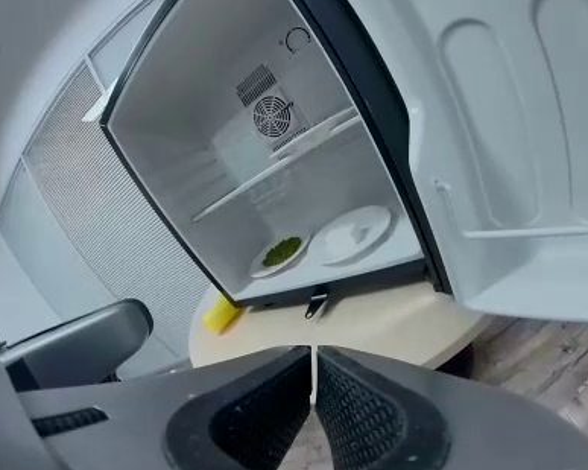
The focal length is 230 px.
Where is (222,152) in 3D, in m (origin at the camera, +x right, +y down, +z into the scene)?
(-0.173, -0.197, 0.528)

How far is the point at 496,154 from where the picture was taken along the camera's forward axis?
0.115 metres

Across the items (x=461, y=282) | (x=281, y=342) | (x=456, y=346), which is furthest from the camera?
(x=281, y=342)

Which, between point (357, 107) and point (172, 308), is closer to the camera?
point (357, 107)

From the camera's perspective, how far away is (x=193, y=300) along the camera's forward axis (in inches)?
67.86

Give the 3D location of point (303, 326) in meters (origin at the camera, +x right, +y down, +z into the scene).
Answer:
(0.013, 0.147, 0.355)

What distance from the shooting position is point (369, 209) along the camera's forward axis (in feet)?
1.351

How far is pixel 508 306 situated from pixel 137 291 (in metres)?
2.207

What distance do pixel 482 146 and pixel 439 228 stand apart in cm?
6.7

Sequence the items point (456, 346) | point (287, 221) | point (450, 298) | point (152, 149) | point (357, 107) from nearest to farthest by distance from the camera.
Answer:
point (357, 107) < point (456, 346) < point (450, 298) < point (152, 149) < point (287, 221)

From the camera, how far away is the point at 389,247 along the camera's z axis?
0.297m

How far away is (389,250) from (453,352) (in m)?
0.149

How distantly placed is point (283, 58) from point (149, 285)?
1896 millimetres

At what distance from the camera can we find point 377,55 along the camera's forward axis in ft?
0.397

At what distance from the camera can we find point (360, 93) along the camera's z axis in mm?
144

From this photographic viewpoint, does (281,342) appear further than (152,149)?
No

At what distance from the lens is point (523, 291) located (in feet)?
0.381

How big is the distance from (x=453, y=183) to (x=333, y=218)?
0.385 m

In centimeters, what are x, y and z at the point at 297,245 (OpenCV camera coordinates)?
(0.6, 2.2, 46.3)

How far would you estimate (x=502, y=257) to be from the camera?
0.426 ft

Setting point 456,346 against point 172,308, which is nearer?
point 456,346

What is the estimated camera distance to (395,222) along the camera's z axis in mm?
329

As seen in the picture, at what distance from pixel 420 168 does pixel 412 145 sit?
15 millimetres
